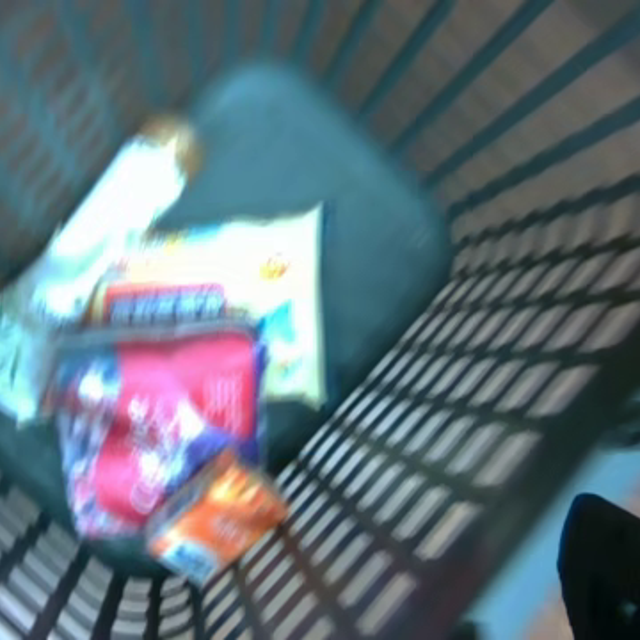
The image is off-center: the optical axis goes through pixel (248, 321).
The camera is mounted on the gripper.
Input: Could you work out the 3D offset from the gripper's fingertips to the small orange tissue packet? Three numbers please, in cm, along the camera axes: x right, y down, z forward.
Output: (-2.0, 8.3, 24.2)
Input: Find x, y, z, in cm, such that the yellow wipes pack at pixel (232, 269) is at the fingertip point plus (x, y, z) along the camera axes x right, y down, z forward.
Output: (-1.0, -6.9, 28.9)
